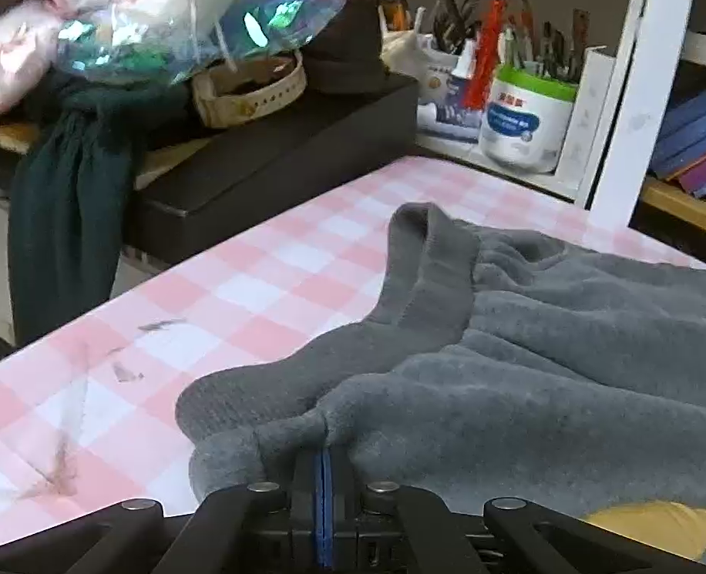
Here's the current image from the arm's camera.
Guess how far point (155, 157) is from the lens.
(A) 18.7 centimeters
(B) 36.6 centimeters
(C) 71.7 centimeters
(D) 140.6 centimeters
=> (B)
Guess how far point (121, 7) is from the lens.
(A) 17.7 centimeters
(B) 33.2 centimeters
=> (B)
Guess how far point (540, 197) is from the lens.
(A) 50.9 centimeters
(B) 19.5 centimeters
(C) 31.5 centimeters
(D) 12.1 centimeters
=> (A)
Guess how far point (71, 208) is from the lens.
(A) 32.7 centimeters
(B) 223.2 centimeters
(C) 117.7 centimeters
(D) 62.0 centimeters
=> (A)
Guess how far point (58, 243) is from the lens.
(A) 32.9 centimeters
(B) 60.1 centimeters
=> (A)
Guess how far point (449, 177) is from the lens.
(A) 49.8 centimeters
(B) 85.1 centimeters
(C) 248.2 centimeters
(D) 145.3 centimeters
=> (A)
